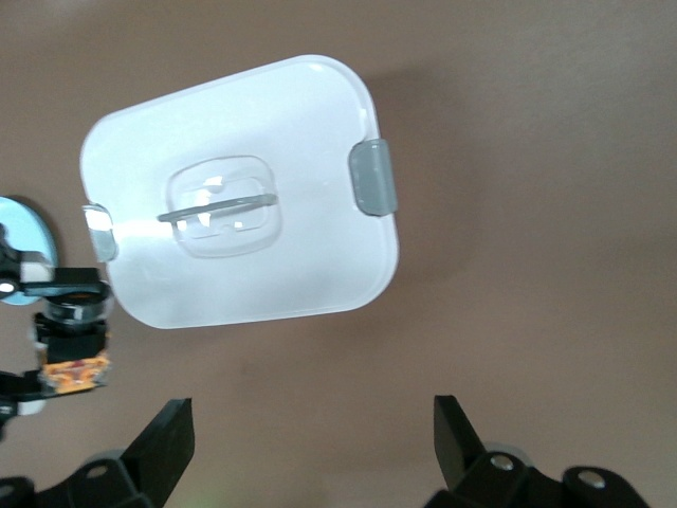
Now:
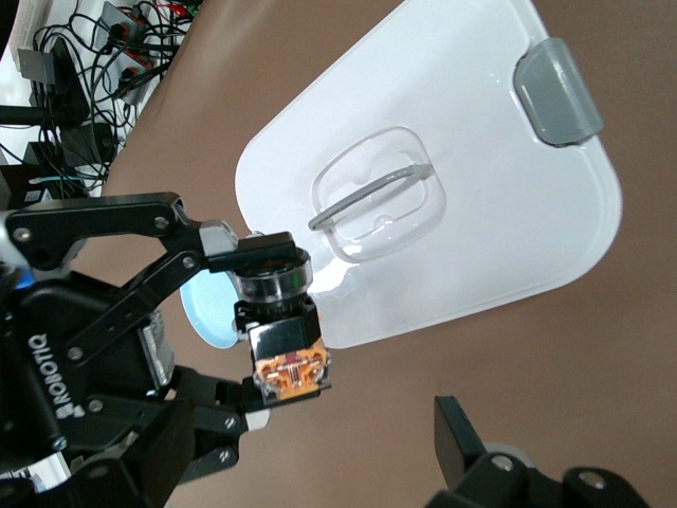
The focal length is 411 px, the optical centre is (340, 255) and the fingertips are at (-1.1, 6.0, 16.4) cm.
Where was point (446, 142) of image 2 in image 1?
[291, 183]
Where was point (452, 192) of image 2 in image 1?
[287, 222]
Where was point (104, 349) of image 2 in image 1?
out of view
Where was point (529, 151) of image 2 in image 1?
[347, 210]
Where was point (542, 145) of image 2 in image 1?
[356, 209]
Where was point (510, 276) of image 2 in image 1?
[312, 297]
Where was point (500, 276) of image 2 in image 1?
[305, 295]
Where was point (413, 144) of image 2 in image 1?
[266, 174]
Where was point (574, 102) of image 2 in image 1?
[382, 188]
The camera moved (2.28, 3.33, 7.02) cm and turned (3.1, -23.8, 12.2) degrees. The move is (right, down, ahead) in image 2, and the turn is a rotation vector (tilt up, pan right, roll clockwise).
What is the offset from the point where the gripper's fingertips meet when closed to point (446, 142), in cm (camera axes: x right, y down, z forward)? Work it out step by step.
Match in image 1: (291, 183)
Lens distortion: small
Without the rotation = (291, 183) rotated by (-3.1, 23.8, -12.2) degrees = (452, 198)
Shift in y = 198 − 142 = 56 px
Pixels from centre = 198 − 255 = -57 px
Depth = (focal length × move down − pixels from centre × move ahead) ÷ shift = (411 × 3.33 − (-57) × 7.02) ÷ 56 = (1368.63 − (-400.14)) ÷ 56 = 1768.77 ÷ 56 = 31.6 cm
Right of the camera = (x − centre x) × depth ÷ focal length = (446 − 340) × 31.6 ÷ 411 = 8.1 cm
Down from the camera = (y − centre y) × depth ÷ focal length = (142 − 255) × 31.6 ÷ 411 = -8.7 cm
Offset = (right, down, depth) − fingertips = (8.1, -8.7, 31.6) − (-1.1, 6.0, 16.4) = (9.2, -14.7, 15.2) cm
Between the fingers? no
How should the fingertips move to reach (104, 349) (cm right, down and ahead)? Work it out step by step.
Match in image 1: out of view, so can't triangulate
Depth by eye ≈ 19.1 cm
Right of the camera = (x − centre x) × depth ÷ focal length = (104 − 340) × 19.1 ÷ 411 = -11.0 cm
Down from the camera = (y − centre y) × depth ÷ focal length = (349 − 255) × 19.1 ÷ 411 = 4.4 cm
Offset = (right, down, depth) − fingertips = (-11.0, 4.4, 19.1) − (-1.1, 6.0, 16.4) = (-9.9, -1.6, 2.7) cm
Between the fingers? no
